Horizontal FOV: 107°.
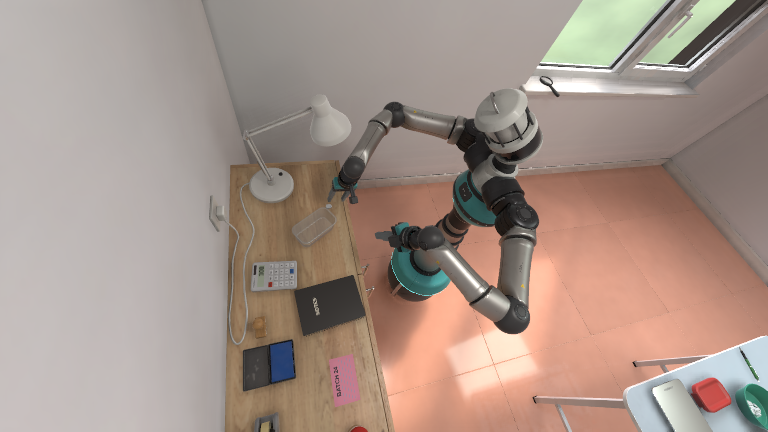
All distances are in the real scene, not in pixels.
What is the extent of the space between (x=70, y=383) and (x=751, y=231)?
438.1 centimetres

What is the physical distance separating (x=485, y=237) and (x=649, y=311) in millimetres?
1354

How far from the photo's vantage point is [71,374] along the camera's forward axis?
0.307m

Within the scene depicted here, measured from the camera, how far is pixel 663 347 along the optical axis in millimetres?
2055

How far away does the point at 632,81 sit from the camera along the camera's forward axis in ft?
6.667

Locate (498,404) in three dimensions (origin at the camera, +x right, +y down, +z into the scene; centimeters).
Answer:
(66.1, 108.8, 165.7)

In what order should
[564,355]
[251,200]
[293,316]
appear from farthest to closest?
1. [564,355]
2. [251,200]
3. [293,316]

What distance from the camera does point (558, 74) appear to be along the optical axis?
1.831 meters

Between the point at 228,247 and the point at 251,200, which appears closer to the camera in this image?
the point at 228,247

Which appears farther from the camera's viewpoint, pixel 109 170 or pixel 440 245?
pixel 440 245

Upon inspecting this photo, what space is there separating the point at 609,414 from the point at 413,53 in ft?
7.774

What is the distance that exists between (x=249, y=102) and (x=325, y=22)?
1.747 ft

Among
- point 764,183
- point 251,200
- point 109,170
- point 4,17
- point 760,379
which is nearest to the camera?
point 4,17

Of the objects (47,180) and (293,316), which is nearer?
(47,180)

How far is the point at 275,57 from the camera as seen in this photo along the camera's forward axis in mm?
1249

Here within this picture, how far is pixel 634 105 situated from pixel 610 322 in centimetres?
162.4

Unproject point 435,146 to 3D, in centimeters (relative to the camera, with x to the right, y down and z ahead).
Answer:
(36.4, -49.2, 203.2)

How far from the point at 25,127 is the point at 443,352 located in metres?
1.865

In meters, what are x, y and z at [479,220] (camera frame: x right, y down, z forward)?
(0.336, 0.016, 1.012)

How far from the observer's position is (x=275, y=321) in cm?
92.2

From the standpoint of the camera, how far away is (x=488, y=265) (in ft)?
6.945

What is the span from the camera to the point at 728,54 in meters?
1.966

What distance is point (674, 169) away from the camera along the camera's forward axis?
10.212 ft
